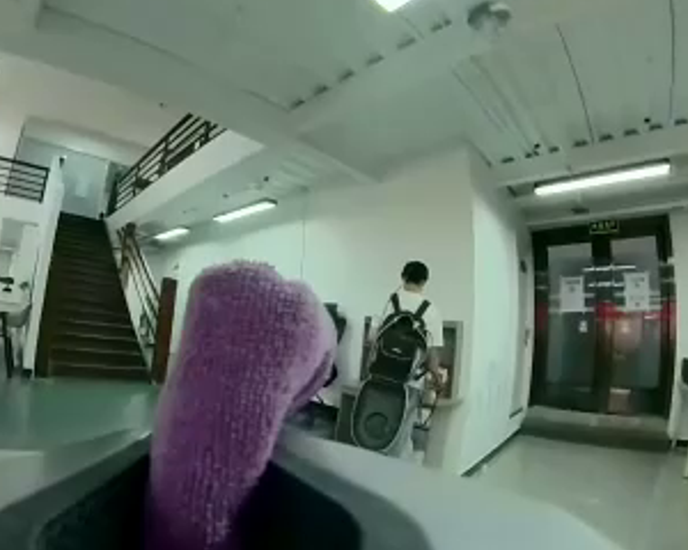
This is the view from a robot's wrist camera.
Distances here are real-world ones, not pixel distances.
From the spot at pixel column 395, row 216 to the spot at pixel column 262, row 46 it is 2.01 m.
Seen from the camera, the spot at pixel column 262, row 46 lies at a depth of 1.87 m.
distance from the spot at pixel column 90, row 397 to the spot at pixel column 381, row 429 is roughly 2.43 m
